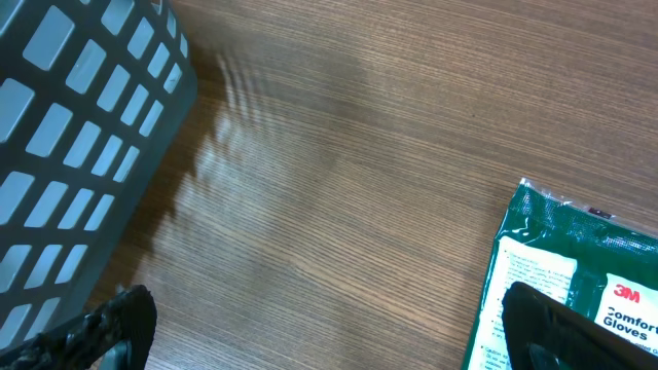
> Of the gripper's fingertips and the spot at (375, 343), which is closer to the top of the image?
The gripper's fingertips are nearer the top of the image than the spot at (375, 343).
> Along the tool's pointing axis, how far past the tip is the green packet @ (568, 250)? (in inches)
Roughly 4.7 in.
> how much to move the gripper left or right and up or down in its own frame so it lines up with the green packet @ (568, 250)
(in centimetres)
The gripper should go 16.9 cm right and 7.2 cm down.
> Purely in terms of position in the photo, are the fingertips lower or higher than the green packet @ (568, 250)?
In the photo, the fingertips appear lower than the green packet @ (568, 250).
